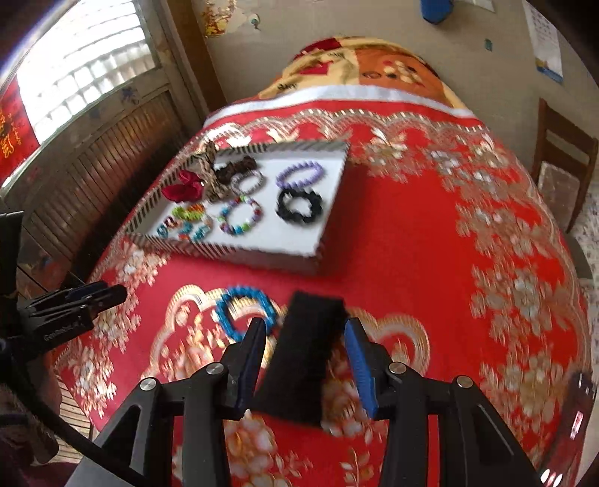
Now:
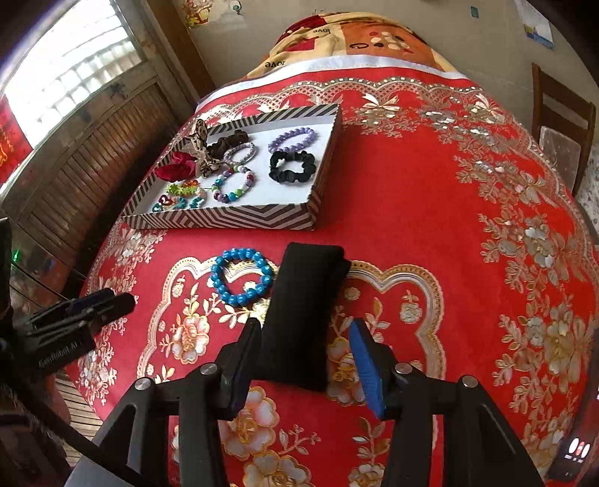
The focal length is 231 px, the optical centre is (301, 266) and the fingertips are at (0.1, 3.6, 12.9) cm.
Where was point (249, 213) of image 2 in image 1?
[257, 255]
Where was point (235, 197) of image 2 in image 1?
[241, 231]
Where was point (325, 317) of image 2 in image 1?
[324, 363]
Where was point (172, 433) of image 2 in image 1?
[174, 450]
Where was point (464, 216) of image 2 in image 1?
[457, 269]
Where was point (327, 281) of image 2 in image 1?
[328, 331]
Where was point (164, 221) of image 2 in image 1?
[169, 246]
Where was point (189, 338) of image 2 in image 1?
[193, 367]
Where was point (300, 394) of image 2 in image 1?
[296, 426]
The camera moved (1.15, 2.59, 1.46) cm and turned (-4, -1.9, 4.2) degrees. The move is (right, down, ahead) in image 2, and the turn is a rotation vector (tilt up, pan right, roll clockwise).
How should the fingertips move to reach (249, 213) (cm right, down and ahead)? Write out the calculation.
Match in image 1: (257, 255)
Lens distortion: small
With the camera's turn undone = (257, 255) rotated by (4, 1.9, -4.2) degrees = (263, 242)
Shift in y = 242 − 213 = 29 px
Pixels from centre = 242 − 266 = -24 px
Depth = (focal length × move down − pixels from centre × move ahead) ÷ shift = (231 × 2.59 − (-24) × 1.46) ÷ 29 = (598.29 − (-35.04)) ÷ 29 = 633.33 ÷ 29 = 21.8 cm
Right of the camera ≈ -5.1 cm
Down from the camera ≈ -5.1 cm
Offset = (right, down, depth) − fingertips = (-5.1, -5.1, 21.8) − (0.1, 3.6, 12.9) = (-5.2, -8.7, 8.9) cm
Would the fingertips close on that exact spot? no
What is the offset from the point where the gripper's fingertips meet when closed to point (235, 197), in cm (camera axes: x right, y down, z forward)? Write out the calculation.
Match in image 1: (241, 231)
Lens distortion: too large to triangulate
Depth ≈ 26.6 cm
Right of the camera ≈ -8.1 cm
Down from the camera ≈ -8.4 cm
Offset = (right, down, depth) − fingertips = (-8.1, -8.4, 26.6) − (0.1, 3.6, 12.9) = (-8.2, -12.0, 13.7) cm
Would the fingertips close on that exact spot? no
